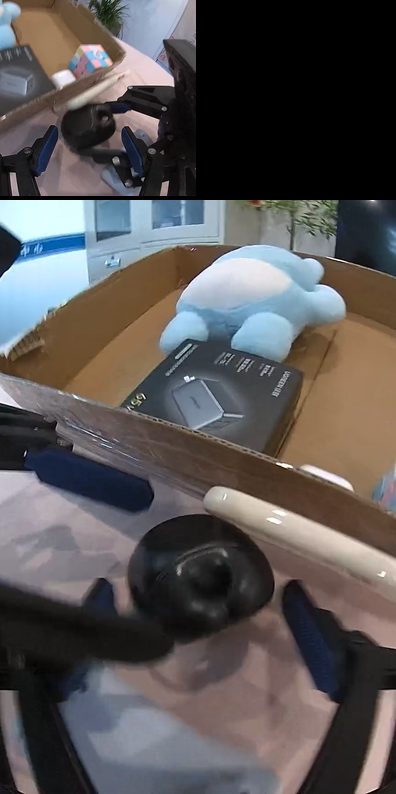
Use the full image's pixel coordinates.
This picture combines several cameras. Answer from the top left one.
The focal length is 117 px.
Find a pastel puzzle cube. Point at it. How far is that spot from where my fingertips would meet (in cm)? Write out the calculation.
Where the fingertips would meet: pixel (88, 126), depth ~ 13.1 cm
Pastel puzzle cube: pixel (90, 60), depth ~ 19.3 cm
Forward = object depth - fingertip depth = 19.3 - 13.1 = 6.2 cm
Right of the fingertips ~ 0.2 cm
Down from the fingertips ~ -9.6 cm
Straight-line distance = sqrt(forward**2 + right**2 + down**2) = sqrt(6.2**2 + 0.2**2 + (-9.6)**2) = 11.4 cm
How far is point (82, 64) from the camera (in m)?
0.21
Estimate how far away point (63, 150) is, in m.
0.15
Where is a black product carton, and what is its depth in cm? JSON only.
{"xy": [11, 81], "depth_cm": 13.5}
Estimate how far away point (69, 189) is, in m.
0.12
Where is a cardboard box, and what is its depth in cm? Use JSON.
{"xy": [43, 32], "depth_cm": 26.9}
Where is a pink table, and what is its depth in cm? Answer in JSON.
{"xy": [144, 68], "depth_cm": 44.6}
